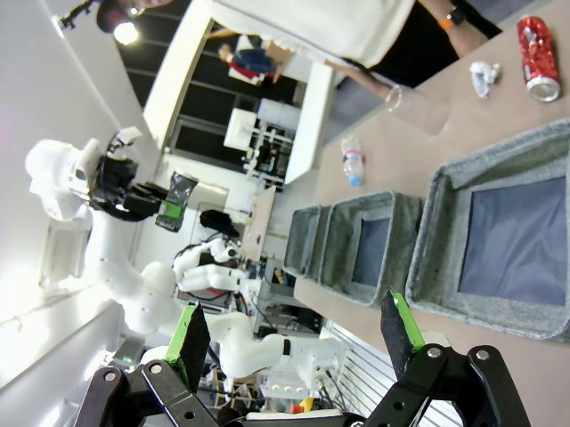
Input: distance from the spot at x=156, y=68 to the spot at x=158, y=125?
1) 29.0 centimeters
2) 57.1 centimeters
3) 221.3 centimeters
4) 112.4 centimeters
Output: 4)
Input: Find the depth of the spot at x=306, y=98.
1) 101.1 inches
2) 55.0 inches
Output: 1)
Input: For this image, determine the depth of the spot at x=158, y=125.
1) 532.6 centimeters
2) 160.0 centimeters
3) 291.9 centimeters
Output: 1)
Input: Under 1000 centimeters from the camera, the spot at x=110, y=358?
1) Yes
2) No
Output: 1)
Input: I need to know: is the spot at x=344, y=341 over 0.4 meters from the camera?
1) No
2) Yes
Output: 2)
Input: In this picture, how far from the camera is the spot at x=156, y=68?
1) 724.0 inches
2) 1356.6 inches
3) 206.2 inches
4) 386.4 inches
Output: 3)
